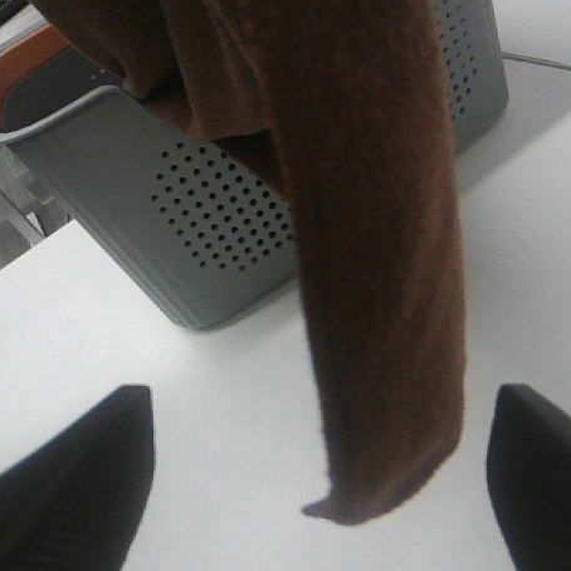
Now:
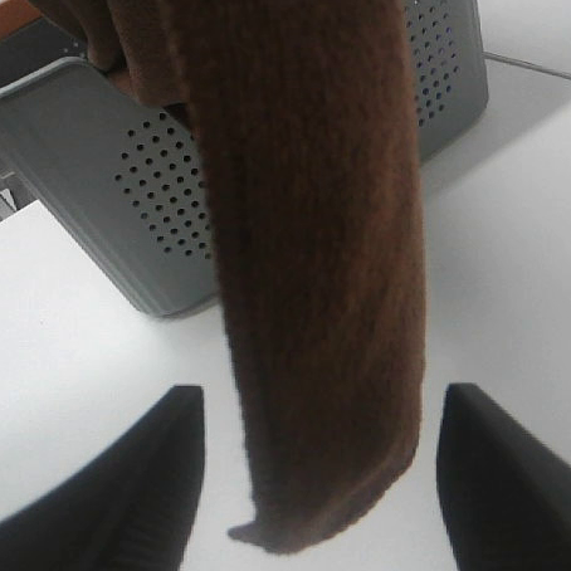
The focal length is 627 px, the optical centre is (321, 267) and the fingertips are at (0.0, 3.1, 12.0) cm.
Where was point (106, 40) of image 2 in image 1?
[144, 71]
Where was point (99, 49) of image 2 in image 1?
[137, 79]
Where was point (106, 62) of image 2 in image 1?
[143, 91]
